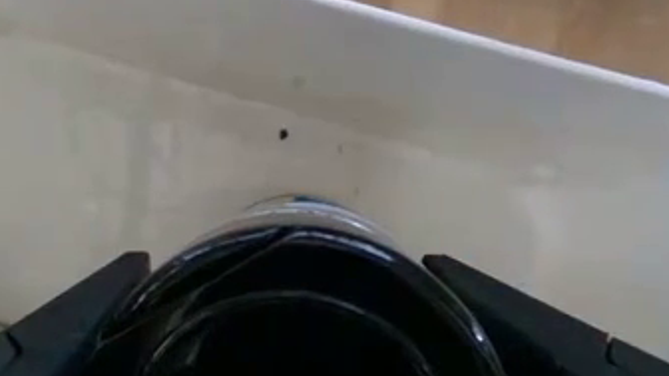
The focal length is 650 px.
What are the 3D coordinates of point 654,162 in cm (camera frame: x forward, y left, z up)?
(12.4, -5.5, 0.5)

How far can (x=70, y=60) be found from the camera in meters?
0.163

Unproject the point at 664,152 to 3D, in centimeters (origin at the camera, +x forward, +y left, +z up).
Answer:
(11.9, -5.5, 0.6)

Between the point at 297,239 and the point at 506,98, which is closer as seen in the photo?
the point at 297,239

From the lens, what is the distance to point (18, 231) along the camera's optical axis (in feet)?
0.528

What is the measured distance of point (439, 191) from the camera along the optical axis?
0.180 metres

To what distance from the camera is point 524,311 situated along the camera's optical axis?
0.288ft

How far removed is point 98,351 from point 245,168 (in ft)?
0.336

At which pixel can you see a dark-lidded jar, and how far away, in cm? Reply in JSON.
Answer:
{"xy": [307, 311], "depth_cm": 7.0}

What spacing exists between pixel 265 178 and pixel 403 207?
0.123 ft

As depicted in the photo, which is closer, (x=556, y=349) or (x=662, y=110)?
(x=556, y=349)

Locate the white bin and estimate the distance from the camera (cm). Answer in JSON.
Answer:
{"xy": [176, 4], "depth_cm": 10.7}

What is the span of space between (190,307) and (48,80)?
0.391ft

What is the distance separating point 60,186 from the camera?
16.3 centimetres

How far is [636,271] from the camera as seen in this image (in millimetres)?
189

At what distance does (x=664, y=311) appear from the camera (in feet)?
0.457

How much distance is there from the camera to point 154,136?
167mm

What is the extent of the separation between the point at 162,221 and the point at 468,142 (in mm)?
85

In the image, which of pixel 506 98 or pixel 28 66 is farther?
pixel 28 66
